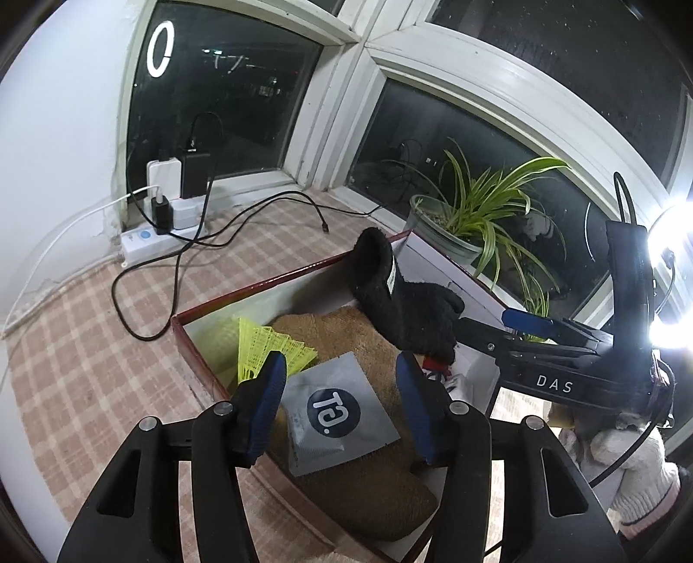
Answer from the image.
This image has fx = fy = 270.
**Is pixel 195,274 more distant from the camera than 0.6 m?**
No

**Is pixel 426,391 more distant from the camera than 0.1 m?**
No

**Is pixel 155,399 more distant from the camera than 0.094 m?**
Yes

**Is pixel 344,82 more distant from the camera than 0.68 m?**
No

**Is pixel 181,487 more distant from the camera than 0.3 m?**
No

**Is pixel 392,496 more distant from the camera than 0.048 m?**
Yes

